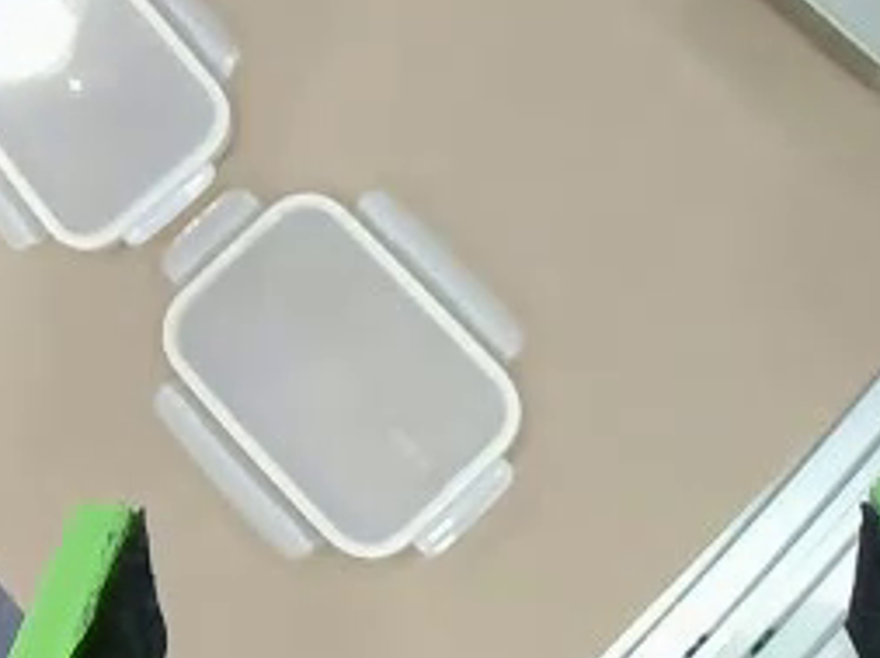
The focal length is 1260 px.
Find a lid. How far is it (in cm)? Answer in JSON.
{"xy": [325, 363], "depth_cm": 68.2}
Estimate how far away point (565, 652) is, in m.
0.638
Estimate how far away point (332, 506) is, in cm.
66.2
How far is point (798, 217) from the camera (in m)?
0.695
